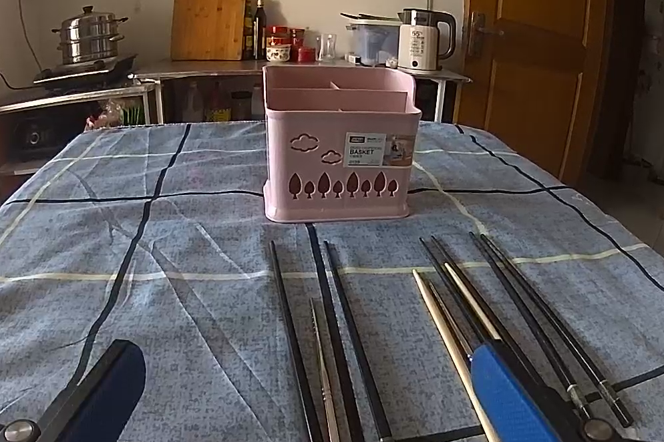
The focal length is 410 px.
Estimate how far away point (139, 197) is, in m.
0.43
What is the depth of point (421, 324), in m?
0.27
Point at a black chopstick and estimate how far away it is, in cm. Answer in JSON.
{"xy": [387, 441], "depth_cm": 18.9}
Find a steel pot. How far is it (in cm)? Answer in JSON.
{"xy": [89, 35], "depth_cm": 124.7}
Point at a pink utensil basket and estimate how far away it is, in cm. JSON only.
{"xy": [342, 127], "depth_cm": 36.5}
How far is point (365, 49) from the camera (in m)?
1.53
